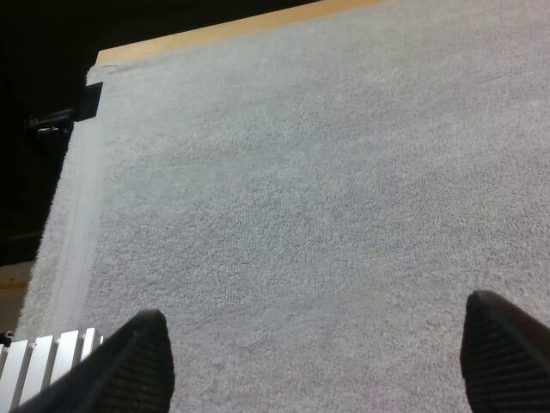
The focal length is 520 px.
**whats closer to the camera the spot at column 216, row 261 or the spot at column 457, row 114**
The spot at column 216, row 261.

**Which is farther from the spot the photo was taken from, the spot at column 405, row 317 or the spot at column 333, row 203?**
The spot at column 333, row 203.

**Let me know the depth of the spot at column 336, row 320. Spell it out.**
Three hundred fifty millimetres.

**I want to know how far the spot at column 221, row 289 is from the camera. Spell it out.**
Three hundred eighty-four millimetres.

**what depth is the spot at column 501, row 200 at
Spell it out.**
Three hundred ninety-two millimetres.

